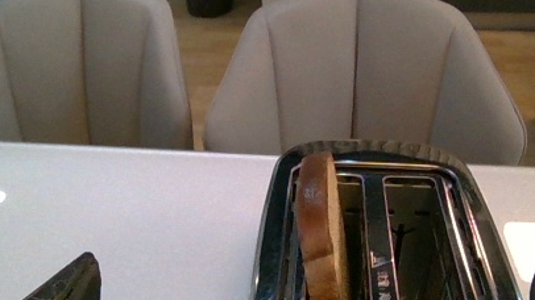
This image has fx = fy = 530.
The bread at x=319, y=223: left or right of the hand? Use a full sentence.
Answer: The bread at x=319, y=223 lies to the gripper's right.
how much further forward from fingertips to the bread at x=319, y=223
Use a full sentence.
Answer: Measured along the approach axis, the fingertips are short of the bread at x=319, y=223 by 160 millimeters.
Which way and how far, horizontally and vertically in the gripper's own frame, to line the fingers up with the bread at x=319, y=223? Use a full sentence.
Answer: The in-plane displacement from the gripper axis to the bread at x=319, y=223 amounts to 18 millimeters right and 109 millimeters down.
